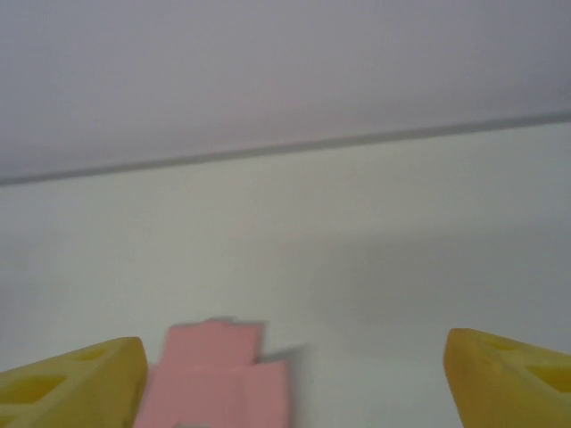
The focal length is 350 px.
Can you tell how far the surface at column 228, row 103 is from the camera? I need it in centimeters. 44.5 cm.
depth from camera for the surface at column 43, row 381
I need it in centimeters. 7.2 cm.
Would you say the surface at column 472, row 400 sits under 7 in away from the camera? Yep.
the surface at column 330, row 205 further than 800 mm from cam Nope.
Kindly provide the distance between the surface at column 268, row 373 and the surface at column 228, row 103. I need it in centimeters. 32.0 cm.
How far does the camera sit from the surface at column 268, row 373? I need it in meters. 0.289 m.
